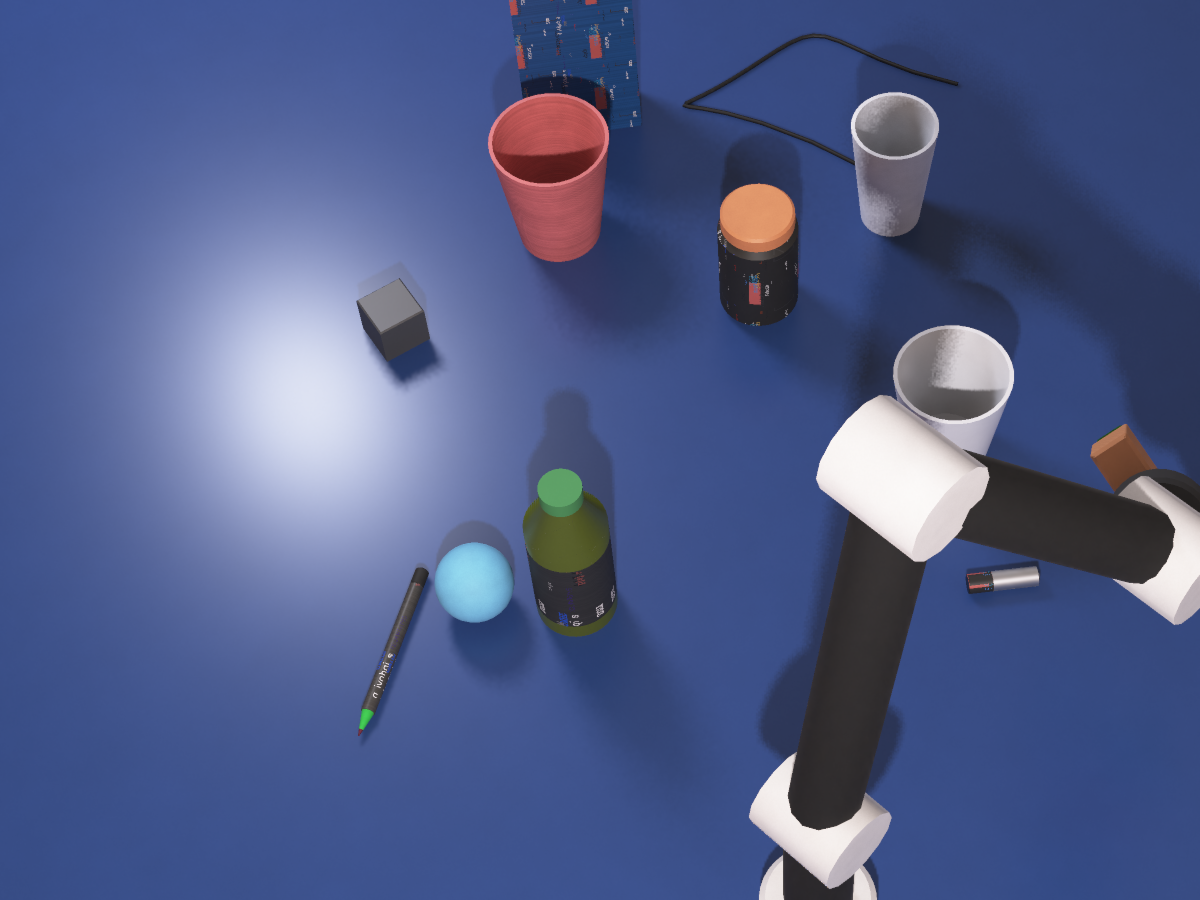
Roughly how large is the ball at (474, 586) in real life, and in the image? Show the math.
Physical span ≈ 5.5 cm
Edges: (474, 543), (474, 622)
Span in pixels = 622 − 543 = 79 px
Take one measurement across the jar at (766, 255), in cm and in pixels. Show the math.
Physical span ≈ 5.9 cm
Edges: (718, 255), (797, 255)
Span in pixels = 797 − 718 = 79 px
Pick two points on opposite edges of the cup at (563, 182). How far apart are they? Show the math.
Physical span ≈ 12.8 cm
Edges: (532, 96), (588, 249)
Span in pixels = √((588 − 532)² + (249 − 96)²) = 163 px
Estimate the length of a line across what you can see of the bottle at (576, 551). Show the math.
Physical span ≈ 5.7 cm
Edges: (528, 558), (611, 546)
Span in pixels = √((611 − 528)² + (558 − 546)²) = 84 px
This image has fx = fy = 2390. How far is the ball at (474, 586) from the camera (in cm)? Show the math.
Distance from the camera = focal length × physical span ÷ span in pixels = 2390 × 5.5 ÷ 79 = 166.4 cm
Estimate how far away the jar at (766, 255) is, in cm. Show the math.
Distance from the camera = focal length × physical span ÷ span in pixels = 2390 × 5.9 ÷ 79 = 178.5 cm
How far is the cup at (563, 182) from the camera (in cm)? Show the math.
Distance from the camera = focal length × physical span ÷ span in pixels = 2390 × 12.8 ÷ 163 = 187.7 cm
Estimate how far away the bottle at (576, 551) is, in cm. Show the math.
Distance from the camera = focal length × physical span ÷ span in pixels = 2390 × 5.7 ÷ 84 = 162.2 cm
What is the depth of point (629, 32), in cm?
186.0
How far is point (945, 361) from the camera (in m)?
1.736
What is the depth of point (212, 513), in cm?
177.9
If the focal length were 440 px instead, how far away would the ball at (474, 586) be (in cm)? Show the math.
Distance from the camera = focal length × physical span ÷ span in pixels = 440 × 5.5 ÷ 79 = 30.6 cm
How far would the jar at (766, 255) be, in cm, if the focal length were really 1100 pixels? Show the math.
Distance from the camera = focal length × physical span ÷ span in pixels = 1100 × 5.9 ÷ 79 = 82.2 cm
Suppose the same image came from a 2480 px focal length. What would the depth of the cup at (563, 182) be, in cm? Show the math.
Distance from the camera = focal length × physical span ÷ span in pixels = 2480 × 12.8 ÷ 163 = 194.7 cm
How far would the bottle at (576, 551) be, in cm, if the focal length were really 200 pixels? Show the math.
Distance from the camera = focal length × physical span ÷ span in pixels = 200 × 5.7 ÷ 84 = 13.6 cm
